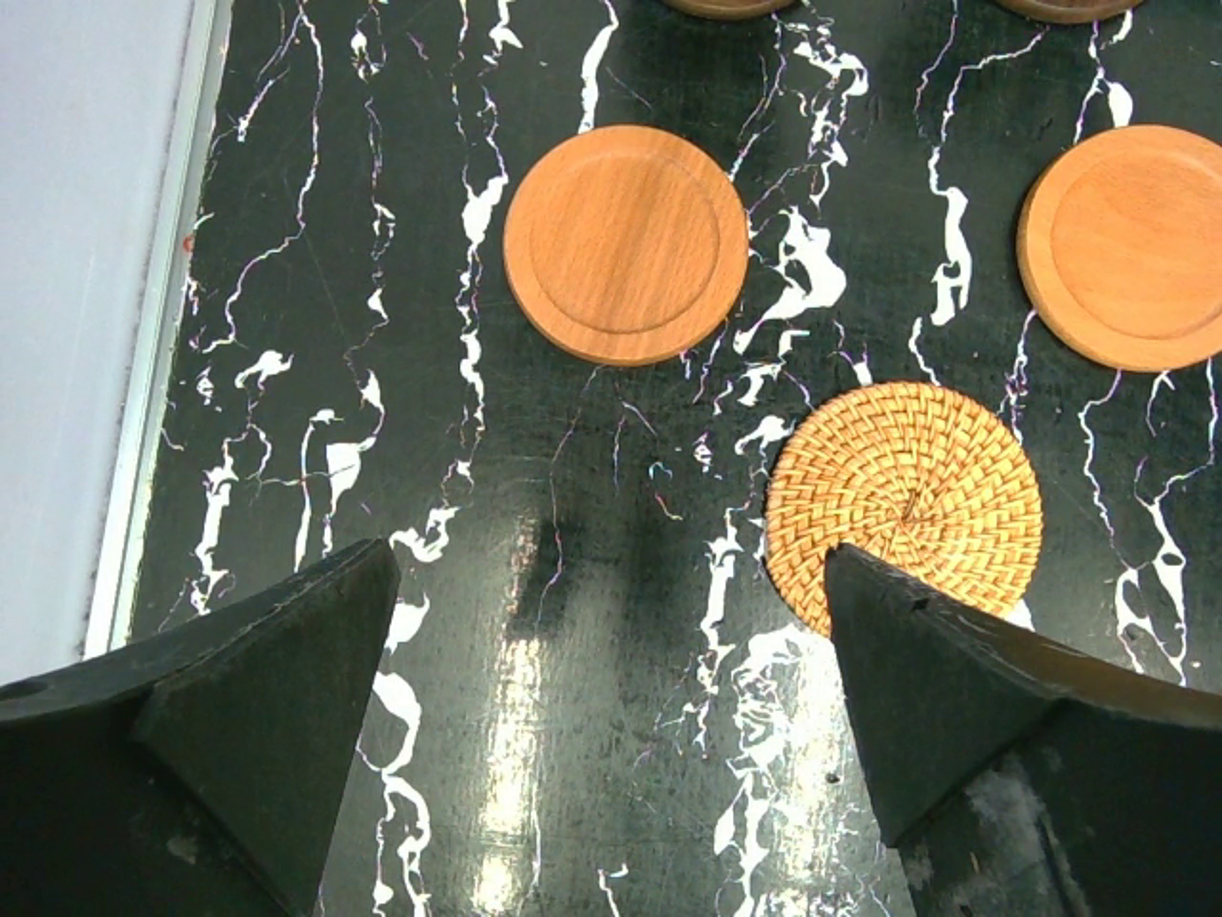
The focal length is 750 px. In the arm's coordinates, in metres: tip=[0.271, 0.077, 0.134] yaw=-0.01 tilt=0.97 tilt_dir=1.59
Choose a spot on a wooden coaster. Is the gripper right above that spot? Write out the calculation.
Wooden coaster: at (625, 224)
Going straight down, the gripper lands at: (622, 554)
Offset right in the image ≈ 0.001 m
Offset up in the image ≈ 0.121 m
Image right, in the arm's axes = (cos(yaw), sin(yaw)) = (cos(-0.01), sin(-0.01)) = (1.000, -0.010)
Image up, in the arm's axes = (-sin(yaw), cos(yaw)) = (0.010, 1.000)
Move = offset right × image right + offset up × image up = 0.001 × (1.000, -0.010) + 0.121 × (0.010, 1.000) = (0.002, 0.121) m
New position = tip + move = (0.271, 0.077) + (0.002, 0.121) = (0.273, 0.198) m
Length of the move = √(0.002² + 0.121²) = 0.121 m
Lined up (within 0.02 m)? 0.121 ≥ 0.02, so no
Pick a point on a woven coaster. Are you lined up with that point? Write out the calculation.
Woven coaster: at (902, 469)
Going straight down, the gripper lands at: (622, 554)
Offset right in the image ≈ 0.100 m
Offset up in the image ≈ 0.032 m
Image right, in the arm's axes = (cos(yaw), sin(yaw)) = (cos(-0.01), sin(-0.01)) = (1.000, -0.010)
Image up, in the arm's axes = (-sin(yaw), cos(yaw)) = (0.010, 1.000)
Move = offset right × image right + offset up × image up = 0.100 × (1.000, -0.010) + 0.032 × (0.010, 1.000) = (0.100, 0.031) m
New position = tip + move = (0.271, 0.077) + (0.100, 0.031) = (0.371, 0.108) m
Length of the move = √(0.100² + 0.031²) = 0.105 m
Lined up (within 0.02 m)? 0.105 ≥ 0.02, so no
